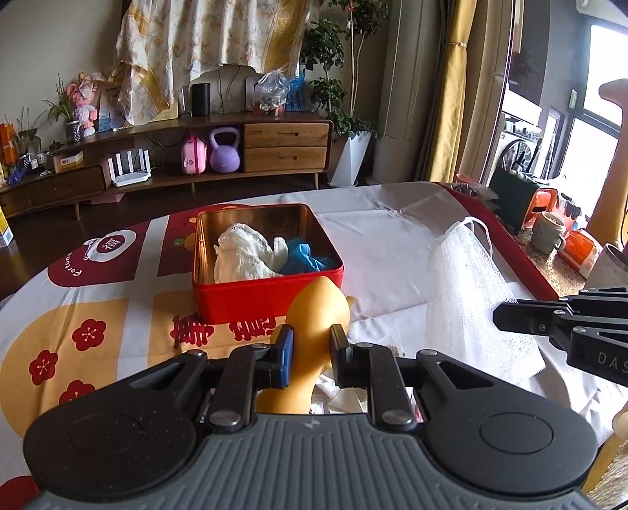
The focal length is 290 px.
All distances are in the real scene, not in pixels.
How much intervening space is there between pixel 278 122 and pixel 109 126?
1055mm

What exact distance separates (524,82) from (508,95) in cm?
59.0

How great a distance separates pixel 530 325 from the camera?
0.609 feet

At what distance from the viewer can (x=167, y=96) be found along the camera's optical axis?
1334mm

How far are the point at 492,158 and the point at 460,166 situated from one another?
10.23 inches

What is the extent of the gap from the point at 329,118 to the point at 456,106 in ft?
2.561

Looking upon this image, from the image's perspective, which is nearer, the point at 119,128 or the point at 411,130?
the point at 119,128

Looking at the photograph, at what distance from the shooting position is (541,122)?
1.636 metres

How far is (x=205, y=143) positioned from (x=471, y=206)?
142.3 centimetres

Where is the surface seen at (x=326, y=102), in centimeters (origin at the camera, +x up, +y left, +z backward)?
(98.1, -9.7, -163.1)

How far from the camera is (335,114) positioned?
1.571 metres

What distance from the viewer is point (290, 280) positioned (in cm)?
32.6

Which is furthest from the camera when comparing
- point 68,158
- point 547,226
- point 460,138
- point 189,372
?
point 460,138

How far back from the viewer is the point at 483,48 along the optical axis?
1154 millimetres

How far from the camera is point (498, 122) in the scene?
1.394 meters

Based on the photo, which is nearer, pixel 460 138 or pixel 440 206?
pixel 440 206

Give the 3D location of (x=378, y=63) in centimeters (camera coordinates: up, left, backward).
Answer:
(127.2, -43.5, -154.7)

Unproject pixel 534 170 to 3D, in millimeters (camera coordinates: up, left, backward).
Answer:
(787, -1933, -1903)

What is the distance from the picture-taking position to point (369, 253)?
48.2cm

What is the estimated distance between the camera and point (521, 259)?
463mm

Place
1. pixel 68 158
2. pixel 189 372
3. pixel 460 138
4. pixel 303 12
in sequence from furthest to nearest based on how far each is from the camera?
pixel 460 138 → pixel 303 12 → pixel 68 158 → pixel 189 372

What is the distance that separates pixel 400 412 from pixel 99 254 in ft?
1.730

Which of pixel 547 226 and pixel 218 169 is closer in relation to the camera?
pixel 547 226
